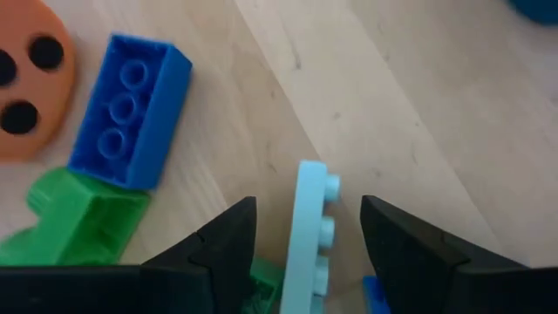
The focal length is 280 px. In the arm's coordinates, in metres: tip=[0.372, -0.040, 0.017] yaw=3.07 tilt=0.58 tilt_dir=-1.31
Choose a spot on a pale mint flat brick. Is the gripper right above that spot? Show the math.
Pale mint flat brick: pixel (311, 244)
Going straight down, the gripper lands at: (307, 206)
Gap right in the image ≈ 0.004 m
Gap up in the image ≈ -0.013 m
Image right, in the arm's axes = (cos(yaw), sin(yaw)) = (cos(3.07), sin(3.07)) = (-0.997, 0.072)
Image up, in the arm's axes = (-sin(yaw), cos(yaw)) = (-0.072, -0.997)
Move = gap right × image right + gap up × image up = 0.004 × (-0.997, 0.072) + (-0.013) × (-0.072, -0.997) = (-0.003, 0.013) m
Goal = tip + move = (0.372, -0.040) + (-0.003, 0.013) = (0.369, -0.027) m
Distance to move = √((-0.003)² + 0.013²) = 0.013 m
Lined up (within 0.02 m)? 0.013 < 0.02, so yes
